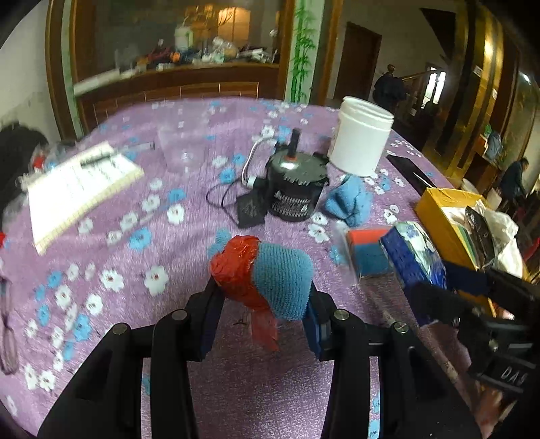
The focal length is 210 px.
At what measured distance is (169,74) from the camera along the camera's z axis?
77.2cm

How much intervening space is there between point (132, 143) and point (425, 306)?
0.441 metres

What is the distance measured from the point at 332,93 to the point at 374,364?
504.4 cm

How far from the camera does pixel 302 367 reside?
11.6cm

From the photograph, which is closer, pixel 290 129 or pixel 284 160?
pixel 284 160

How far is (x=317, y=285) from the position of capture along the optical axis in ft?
0.530

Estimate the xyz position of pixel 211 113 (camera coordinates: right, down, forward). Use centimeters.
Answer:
(-10.5, -24.1, 41.3)

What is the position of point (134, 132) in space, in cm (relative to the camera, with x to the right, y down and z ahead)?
(-25.7, -18.3, 34.5)

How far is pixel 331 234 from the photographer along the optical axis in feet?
0.666

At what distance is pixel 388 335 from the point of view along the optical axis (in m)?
0.064

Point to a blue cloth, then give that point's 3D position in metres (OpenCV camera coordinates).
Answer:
[349, 201], at (0.090, -0.020, 0.192)

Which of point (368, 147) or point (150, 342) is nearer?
point (150, 342)

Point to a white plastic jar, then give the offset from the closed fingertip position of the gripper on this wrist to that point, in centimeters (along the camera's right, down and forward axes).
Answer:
(363,135), offset (14.3, -15.2, 11.2)

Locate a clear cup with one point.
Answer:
(184, 149)

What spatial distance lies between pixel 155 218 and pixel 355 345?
19.1 centimetres

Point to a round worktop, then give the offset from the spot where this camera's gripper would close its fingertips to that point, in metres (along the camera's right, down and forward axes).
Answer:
(111, 236), offset (-0.150, -0.019, 0.044)

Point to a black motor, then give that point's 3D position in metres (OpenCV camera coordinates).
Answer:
(295, 192), at (0.033, -0.025, 0.183)

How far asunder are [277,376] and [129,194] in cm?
24.7

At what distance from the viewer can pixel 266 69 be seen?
2.807 feet

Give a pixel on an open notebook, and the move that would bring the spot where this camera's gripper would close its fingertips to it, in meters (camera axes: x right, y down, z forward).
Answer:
[81, 186], offset (-0.258, -0.086, 0.088)

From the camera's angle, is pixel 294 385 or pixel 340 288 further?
pixel 340 288

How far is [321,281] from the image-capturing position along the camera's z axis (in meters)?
0.165

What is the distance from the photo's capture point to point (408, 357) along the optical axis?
47mm
